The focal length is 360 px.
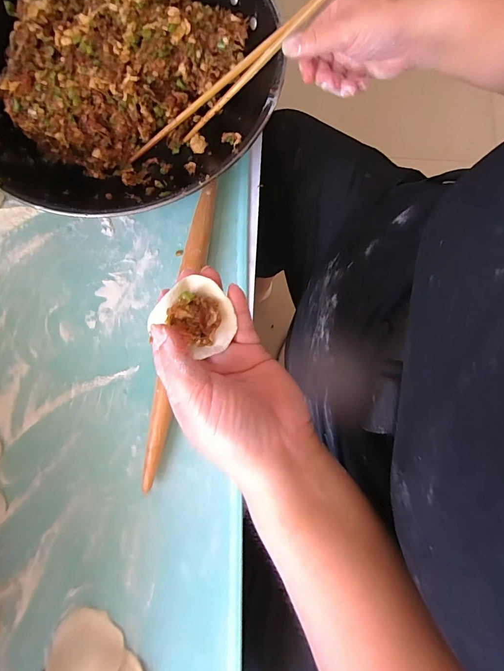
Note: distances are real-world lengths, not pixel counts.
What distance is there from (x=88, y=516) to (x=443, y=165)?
3.690 ft

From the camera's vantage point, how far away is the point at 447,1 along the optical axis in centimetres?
24.1

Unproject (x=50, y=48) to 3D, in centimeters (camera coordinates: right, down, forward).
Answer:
(-20.0, -28.7, 31.8)

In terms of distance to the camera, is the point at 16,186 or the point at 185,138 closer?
the point at 16,186

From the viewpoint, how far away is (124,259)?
1.239ft

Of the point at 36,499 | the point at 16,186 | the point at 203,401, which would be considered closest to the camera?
the point at 203,401

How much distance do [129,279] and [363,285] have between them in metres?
0.236

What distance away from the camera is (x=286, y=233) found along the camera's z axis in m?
0.461

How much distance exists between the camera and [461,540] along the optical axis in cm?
16.3

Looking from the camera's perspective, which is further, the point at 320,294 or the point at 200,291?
the point at 320,294

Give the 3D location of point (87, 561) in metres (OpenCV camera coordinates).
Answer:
(-0.149, 0.199, 0.360)

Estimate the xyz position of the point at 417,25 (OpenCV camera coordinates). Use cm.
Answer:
(12.8, -24.1, 24.7)

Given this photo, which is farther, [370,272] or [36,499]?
[36,499]

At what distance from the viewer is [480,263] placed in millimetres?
174

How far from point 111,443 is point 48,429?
64mm

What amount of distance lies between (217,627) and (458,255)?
38.1cm

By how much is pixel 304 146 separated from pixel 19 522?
20.64 inches

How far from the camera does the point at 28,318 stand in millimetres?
372

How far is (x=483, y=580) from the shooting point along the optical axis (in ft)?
0.507

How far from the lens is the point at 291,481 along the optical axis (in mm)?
211

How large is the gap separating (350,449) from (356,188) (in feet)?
0.968

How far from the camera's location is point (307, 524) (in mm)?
208

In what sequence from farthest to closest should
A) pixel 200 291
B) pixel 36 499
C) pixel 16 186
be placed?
pixel 36 499
pixel 16 186
pixel 200 291
